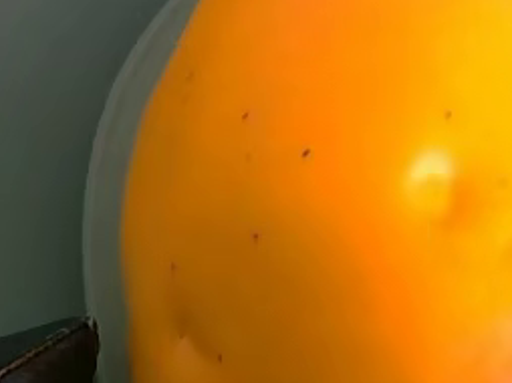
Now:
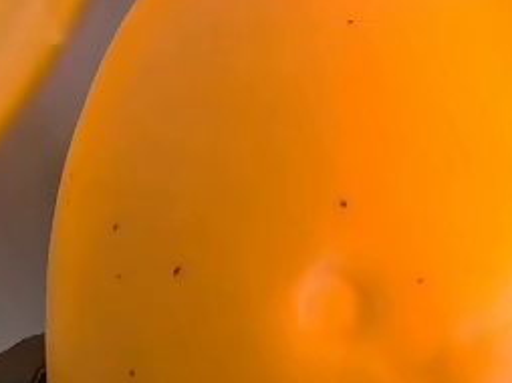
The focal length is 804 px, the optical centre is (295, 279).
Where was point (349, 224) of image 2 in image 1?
moved
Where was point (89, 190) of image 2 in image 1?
moved
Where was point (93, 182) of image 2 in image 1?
moved
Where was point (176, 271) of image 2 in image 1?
moved
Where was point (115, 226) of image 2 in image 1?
moved
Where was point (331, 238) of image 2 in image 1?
moved
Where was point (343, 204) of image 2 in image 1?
moved
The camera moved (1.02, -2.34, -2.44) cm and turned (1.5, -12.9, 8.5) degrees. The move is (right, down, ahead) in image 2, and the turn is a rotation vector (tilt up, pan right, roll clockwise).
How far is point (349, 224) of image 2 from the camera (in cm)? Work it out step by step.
In image 1: it moved, so can't triangulate
Depth by eye ≈ 6.0 cm
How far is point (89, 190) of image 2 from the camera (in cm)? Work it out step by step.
In image 1: it moved, so can't triangulate
Depth by eye ≈ 6.9 cm
